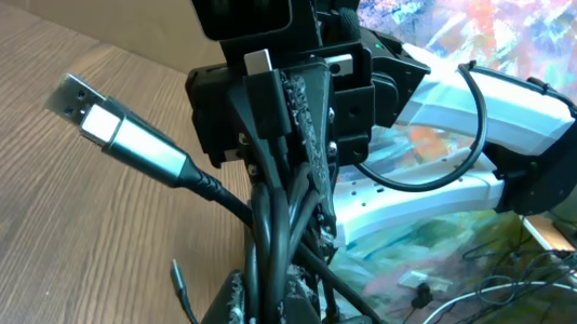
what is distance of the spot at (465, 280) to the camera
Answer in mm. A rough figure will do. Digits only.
1586
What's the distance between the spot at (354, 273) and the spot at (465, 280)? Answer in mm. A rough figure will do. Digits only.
513
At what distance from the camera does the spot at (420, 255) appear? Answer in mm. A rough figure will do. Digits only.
1461
